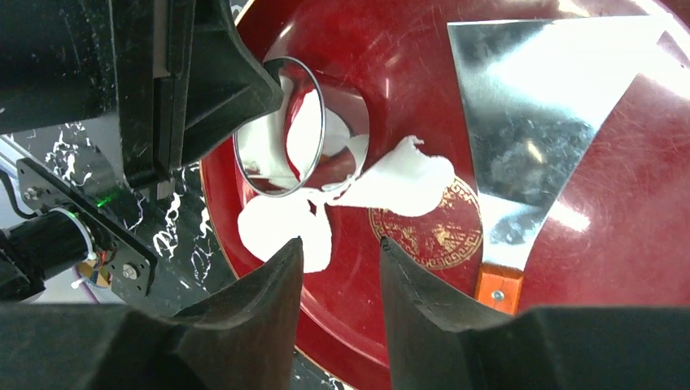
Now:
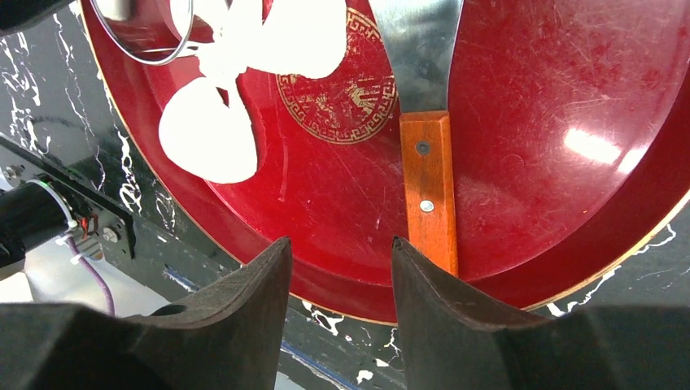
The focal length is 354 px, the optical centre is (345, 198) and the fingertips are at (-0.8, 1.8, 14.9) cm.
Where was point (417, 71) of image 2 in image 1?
[503, 236]
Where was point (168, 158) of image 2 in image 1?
[242, 242]
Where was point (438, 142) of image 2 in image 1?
[512, 295]
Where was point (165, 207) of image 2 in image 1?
[201, 260]
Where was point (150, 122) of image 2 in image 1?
[228, 208]
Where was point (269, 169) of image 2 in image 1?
[338, 268]
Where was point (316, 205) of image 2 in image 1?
[376, 306]
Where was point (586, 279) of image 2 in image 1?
out of view
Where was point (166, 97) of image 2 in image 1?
[249, 196]
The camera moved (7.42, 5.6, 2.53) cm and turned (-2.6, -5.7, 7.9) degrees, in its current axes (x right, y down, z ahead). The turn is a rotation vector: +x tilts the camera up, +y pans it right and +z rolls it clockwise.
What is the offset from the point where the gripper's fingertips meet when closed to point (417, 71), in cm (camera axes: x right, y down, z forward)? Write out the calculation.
In image 1: (503, 236)
Lens distortion: small
With the camera's turn undone = (503, 236) rotated by (2.6, 5.7, -7.9) degrees = (550, 196)
Parallax in x = 550 - 417 = 133 px
Pixels from centre = 550 - 345 = 205 px
Depth = (focal length * move right - pixels from centre * move ahead) / parallax = (354 * 7.42 - 205 * 2.53) / 133 = (2626.68 - 518.65) / 133 = 2108.03 / 133 = 15.8 cm
Right of the camera = (x - centre x) * depth / focal length = (417 - 345) * 15.8 / 354 = 3.2 cm
Down from the camera = (y - centre y) * depth / focal length = (71 - 198) * 15.8 / 354 = -5.7 cm
Offset = (right, down, depth) - fingertips = (3.2, -5.7, 15.8) - (-0.8, 1.8, 14.9) = (4.0, -7.5, 0.9) cm
Between the fingers? no
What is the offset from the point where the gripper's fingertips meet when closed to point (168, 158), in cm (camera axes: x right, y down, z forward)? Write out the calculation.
In image 1: (242, 242)
Lens distortion: small
With the camera's turn undone = (242, 242) rotated by (2.6, 5.7, -7.9) degrees = (285, 236)
Parallax in x = 285 - 168 = 117 px
Pixels from centre = 285 - 345 = -60 px
Depth = (focal length * move right - pixels from centre * move ahead) / parallax = (354 * 7.42 - (-60) * 2.53) / 117 = (2626.68 - (-151.8)) / 117 = 2778.48 / 117 = 23.7 cm
Right of the camera = (x - centre x) * depth / focal length = (168 - 345) * 23.7 / 354 = -11.8 cm
Down from the camera = (y - centre y) * depth / focal length = (158 - 198) * 23.7 / 354 = -2.7 cm
Offset = (right, down, depth) - fingertips = (-11.8, -2.7, 23.7) - (-0.8, 1.8, 14.9) = (-11.0, -4.5, 8.8) cm
Between the fingers? no
